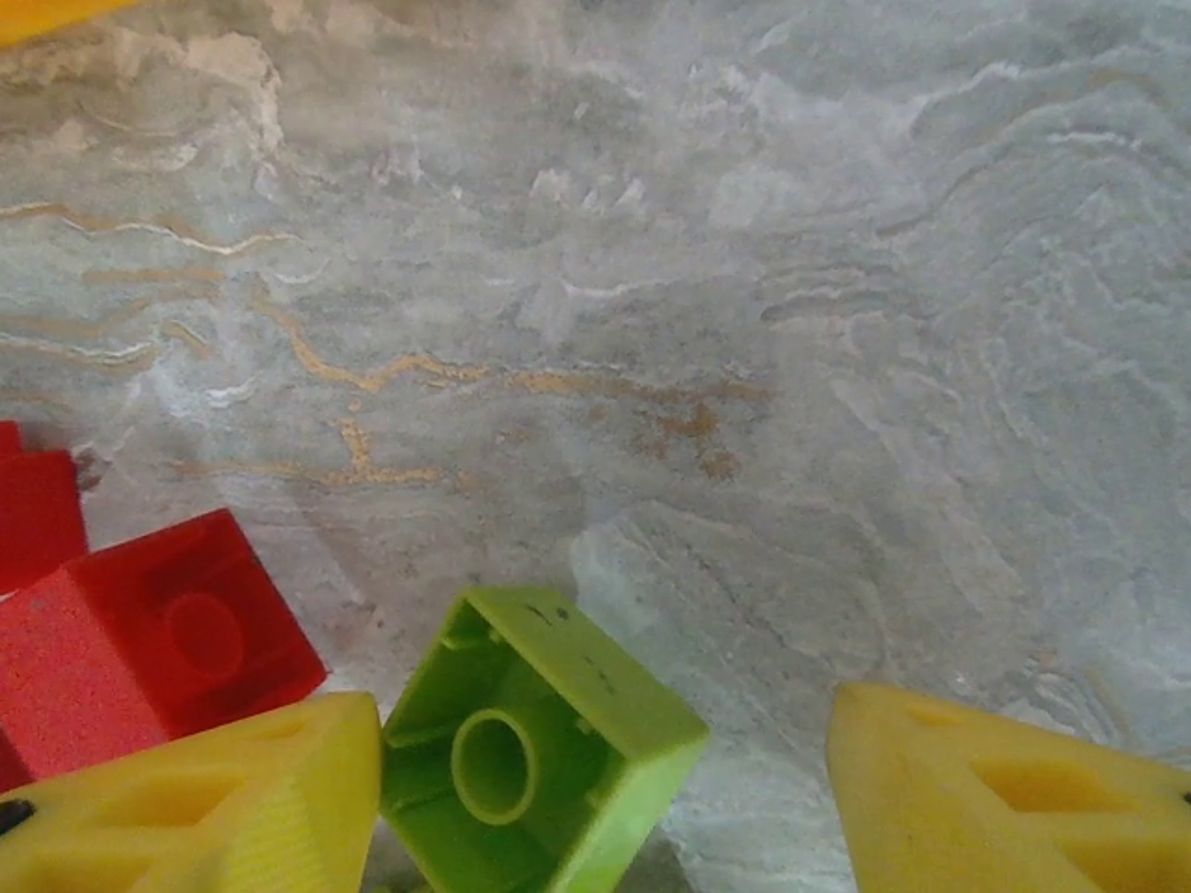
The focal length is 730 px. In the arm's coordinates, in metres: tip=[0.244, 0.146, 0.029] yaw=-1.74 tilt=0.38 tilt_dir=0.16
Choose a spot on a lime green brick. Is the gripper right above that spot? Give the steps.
Lime green brick: at (531, 743)
Spot straight below the gripper: (606, 722)
Offset right in the image ≈ -0.007 m
Offset up in the image ≈ 0.002 m
Image right, in the arm's axes = (cos(yaw), sin(yaw)) = (cos(-1.74), sin(-1.74)) = (-0.168, -0.986)
Image up, in the arm's axes = (-sin(yaw), cos(yaw)) = (0.986, -0.168)
Move = offset right × image right + offset up × image up = -0.007 × (-0.168, -0.986) + 0.002 × (0.986, -0.168) = (0.003, 0.007) m
Goal = tip + move = (0.244, 0.146) + (0.003, 0.007) = (0.247, 0.153) m
Length of the move = √(0.003² + 0.007²) = 0.008 m
Lined up (within 0.02 m)? 0.008 < 0.02, so yes
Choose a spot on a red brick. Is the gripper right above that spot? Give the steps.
Red brick: at (157, 644)
Spot straight below the gripper: (606, 722)
Offset right in the image ≈ -0.055 m
Offset up in the image ≈ 0.012 m
Image right, in the arm's axes = (cos(yaw), sin(yaw)) = (cos(-1.74), sin(-1.74)) = (-0.168, -0.986)
Image up, in the arm's axes = (-sin(yaw), cos(yaw)) = (0.986, -0.168)
Move = offset right × image right + offset up × image up = -0.055 × (-0.168, -0.986) + 0.012 × (0.986, -0.168) = (0.021, 0.052) m
Goal = tip + move = (0.244, 0.146) + (0.021, 0.052) = (0.265, 0.198) m
Length of the move = √(0.021² + 0.052²) = 0.056 m
Lined up (within 0.02 m)? 0.056 ≥ 0.02, so no
